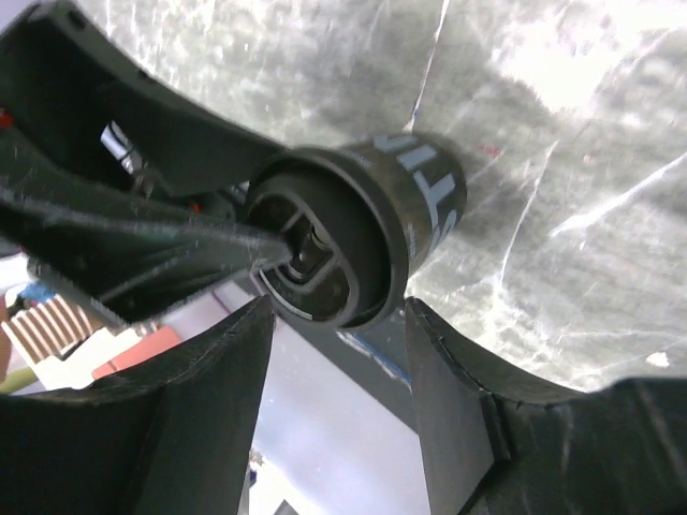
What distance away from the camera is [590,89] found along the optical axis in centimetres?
18.0

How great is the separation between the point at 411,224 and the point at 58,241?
0.136 meters

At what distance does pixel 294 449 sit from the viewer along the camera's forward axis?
59.6 cm

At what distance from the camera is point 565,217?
21.1 centimetres

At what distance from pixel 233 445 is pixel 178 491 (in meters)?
0.029

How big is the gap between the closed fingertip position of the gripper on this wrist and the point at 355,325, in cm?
4.1

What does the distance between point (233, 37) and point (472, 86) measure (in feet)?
0.644

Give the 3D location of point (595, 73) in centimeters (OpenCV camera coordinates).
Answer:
(10.3, -7.7, 17.7)

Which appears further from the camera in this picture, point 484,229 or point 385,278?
point 484,229

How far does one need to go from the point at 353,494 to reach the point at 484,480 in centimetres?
53.8

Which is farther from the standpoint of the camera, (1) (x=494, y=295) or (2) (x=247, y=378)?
(1) (x=494, y=295)

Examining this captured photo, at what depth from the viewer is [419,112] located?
239 millimetres

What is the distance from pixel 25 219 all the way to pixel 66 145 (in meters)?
0.051

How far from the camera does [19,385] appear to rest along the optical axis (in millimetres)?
2355

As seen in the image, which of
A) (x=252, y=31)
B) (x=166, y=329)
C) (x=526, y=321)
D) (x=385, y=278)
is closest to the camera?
(x=385, y=278)

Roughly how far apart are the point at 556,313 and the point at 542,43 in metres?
0.141

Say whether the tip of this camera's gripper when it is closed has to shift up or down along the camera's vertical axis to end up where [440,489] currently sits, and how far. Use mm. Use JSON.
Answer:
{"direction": "down", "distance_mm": 32}

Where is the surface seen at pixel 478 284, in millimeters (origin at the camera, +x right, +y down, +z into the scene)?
(80, 19, 265)

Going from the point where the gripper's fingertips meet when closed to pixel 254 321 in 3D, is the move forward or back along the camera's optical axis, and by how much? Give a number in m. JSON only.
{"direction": "back", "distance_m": 0.025}

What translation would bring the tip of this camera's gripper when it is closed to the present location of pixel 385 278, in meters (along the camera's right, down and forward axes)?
(0.020, -0.009, 0.026)

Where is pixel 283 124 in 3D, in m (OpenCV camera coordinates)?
(-0.051, -0.099, 0.319)

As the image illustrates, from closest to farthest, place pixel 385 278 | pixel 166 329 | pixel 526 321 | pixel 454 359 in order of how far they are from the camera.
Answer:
pixel 454 359 → pixel 385 278 → pixel 526 321 → pixel 166 329

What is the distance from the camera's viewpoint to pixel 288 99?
0.304 metres

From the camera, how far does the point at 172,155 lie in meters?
0.215

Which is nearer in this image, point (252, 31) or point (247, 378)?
point (247, 378)

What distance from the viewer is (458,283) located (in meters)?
0.275

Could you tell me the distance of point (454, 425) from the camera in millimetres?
76
